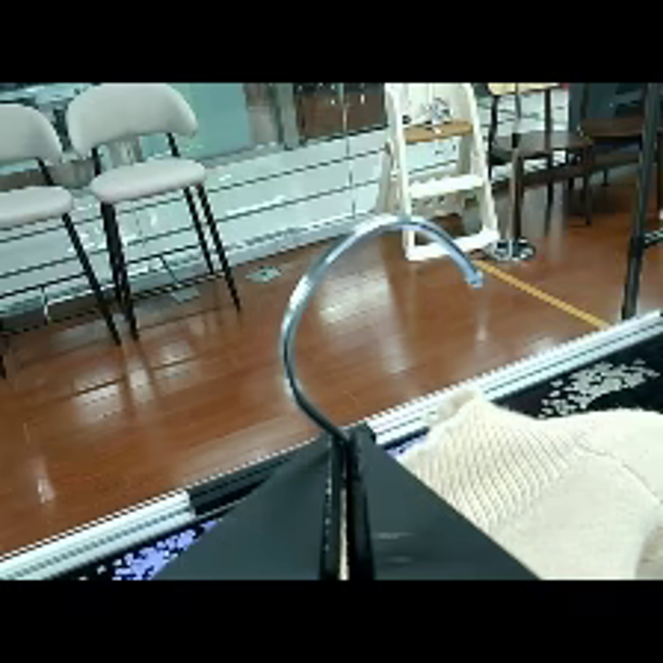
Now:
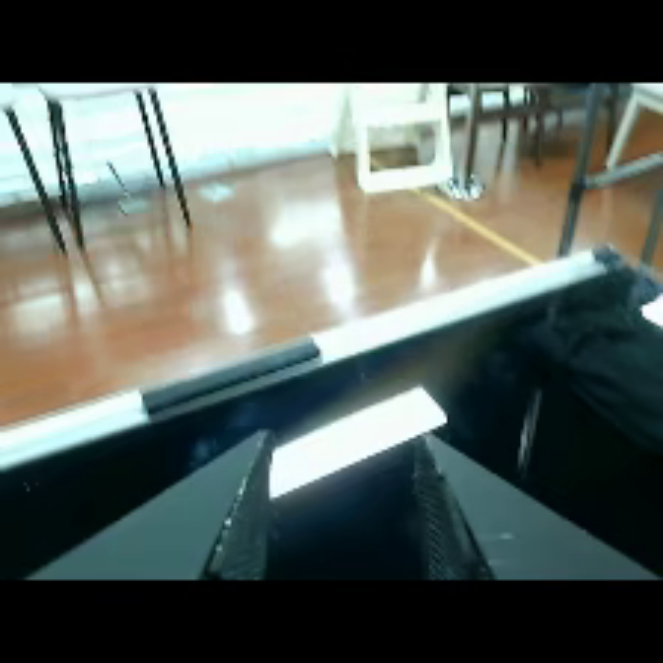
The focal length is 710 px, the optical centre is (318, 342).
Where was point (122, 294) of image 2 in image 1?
[176, 381]
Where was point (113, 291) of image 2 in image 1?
[167, 378]
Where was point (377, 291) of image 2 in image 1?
[431, 362]
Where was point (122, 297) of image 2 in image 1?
[176, 383]
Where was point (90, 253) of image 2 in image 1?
[143, 343]
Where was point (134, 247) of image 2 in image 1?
[187, 334]
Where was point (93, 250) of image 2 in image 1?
[146, 340]
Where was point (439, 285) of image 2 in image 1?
[495, 351]
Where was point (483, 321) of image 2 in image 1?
[545, 387]
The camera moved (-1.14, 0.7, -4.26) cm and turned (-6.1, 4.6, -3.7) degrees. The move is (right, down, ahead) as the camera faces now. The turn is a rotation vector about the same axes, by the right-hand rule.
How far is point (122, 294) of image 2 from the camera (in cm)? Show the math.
In image 1: (176, 381)
Lens distortion: small
With the camera's turn undone = (176, 381) rotated by (6.1, -4.6, 3.7) degrees = (116, 294)
Disparity in x = 116 - 122 = -6 px, too small to triangulate
Depth ~ 242.8 cm
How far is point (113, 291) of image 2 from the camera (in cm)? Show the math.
In image 1: (167, 378)
Lens distortion: small
With the camera's turn undone = (167, 378) rotated by (6.1, -4.6, 3.7) degrees = (106, 290)
Disparity in x = 106 - 113 = -7 px, too small to triangulate
Depth ~ 244.2 cm
